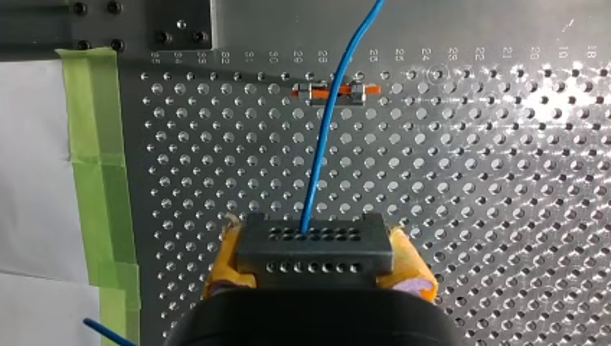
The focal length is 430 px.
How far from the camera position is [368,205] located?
1.215ft

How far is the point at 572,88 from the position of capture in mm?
330

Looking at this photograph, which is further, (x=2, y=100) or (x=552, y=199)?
(x=2, y=100)

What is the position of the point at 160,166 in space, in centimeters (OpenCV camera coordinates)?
(-12.9, -1.6, 38.2)

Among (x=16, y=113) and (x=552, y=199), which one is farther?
(x=16, y=113)

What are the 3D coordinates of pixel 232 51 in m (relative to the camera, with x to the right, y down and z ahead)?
(-0.061, -0.109, 0.353)

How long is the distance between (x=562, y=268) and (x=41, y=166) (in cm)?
46.3

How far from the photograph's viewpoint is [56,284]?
424mm

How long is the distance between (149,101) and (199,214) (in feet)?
0.349

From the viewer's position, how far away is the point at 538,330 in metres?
0.375

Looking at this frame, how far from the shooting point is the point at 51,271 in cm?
42.0

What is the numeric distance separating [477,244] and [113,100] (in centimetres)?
33.4

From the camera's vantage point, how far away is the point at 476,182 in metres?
0.354

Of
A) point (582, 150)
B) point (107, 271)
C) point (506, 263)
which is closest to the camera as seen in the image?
point (582, 150)

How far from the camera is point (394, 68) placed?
0.342m

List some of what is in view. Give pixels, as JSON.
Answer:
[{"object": "dark grey connector", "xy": [310, 250]}, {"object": "blue cable", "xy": [324, 123]}]

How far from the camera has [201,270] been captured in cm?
40.0

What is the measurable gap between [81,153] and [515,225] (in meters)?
0.379
